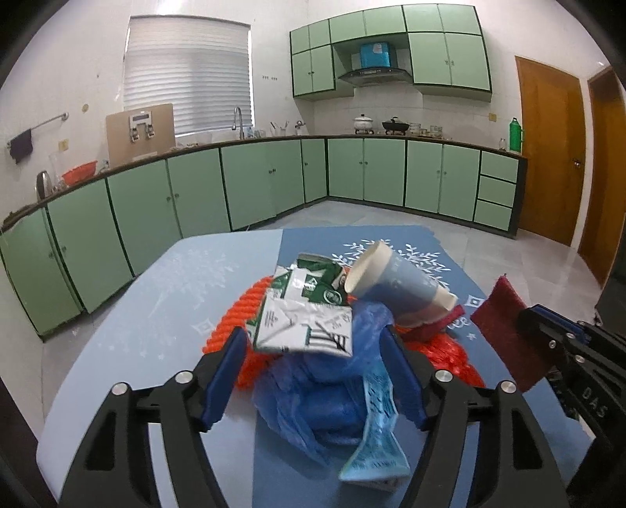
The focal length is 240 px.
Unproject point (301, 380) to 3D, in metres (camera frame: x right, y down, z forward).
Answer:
(-0.009, 0.078, 0.151)

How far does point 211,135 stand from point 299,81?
1655 millimetres

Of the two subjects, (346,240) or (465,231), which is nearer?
(346,240)

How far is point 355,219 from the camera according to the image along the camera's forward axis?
2.109 metres

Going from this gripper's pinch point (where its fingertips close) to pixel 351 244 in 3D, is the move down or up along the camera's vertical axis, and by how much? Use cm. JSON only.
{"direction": "up", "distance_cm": 7.4}

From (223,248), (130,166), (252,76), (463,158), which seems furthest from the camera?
(252,76)

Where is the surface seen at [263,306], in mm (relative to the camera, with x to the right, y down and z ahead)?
(-30, 24, 139)

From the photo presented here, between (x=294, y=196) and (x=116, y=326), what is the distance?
2210 mm

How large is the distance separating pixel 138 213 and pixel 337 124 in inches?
102.23

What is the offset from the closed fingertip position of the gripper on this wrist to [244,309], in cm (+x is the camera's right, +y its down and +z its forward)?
(-6.0, 0.3, 7.0)

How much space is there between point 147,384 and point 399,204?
7.990ft

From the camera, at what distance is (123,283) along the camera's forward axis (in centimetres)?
120.3

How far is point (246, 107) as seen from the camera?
208.1cm

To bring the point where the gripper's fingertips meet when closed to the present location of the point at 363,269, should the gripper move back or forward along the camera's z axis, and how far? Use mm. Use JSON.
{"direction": "forward", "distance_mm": 53}

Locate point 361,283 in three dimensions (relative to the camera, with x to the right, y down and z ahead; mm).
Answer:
(36, 14, 178)

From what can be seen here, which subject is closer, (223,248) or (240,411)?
(240,411)

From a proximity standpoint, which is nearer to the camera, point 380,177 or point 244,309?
point 244,309

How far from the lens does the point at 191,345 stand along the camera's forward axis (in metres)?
0.231

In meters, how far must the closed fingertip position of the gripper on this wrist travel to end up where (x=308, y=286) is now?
0.077

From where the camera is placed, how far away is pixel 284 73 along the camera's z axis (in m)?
2.251

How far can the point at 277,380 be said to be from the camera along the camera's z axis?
0.522 feet

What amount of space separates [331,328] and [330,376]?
0.037 m

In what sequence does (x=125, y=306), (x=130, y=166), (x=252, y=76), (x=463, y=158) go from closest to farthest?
1. (x=125, y=306)
2. (x=130, y=166)
3. (x=463, y=158)
4. (x=252, y=76)

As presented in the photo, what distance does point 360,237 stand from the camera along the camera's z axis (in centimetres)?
46.1

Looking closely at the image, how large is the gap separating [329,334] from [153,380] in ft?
0.647

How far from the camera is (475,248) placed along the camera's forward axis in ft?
4.928

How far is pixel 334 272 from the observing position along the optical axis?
20.7cm
